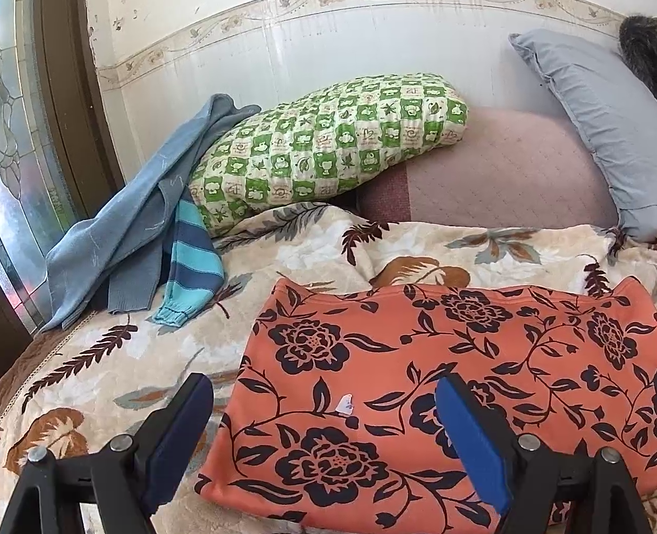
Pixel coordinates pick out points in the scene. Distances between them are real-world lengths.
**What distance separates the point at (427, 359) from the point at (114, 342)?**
40.9 cm

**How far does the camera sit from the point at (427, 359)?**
26.1 cm

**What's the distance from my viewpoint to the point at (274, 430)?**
21.9 cm

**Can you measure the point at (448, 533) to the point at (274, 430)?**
14.8 cm

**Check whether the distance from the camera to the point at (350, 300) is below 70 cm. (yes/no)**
yes

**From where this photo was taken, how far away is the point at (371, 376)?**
25.7 cm

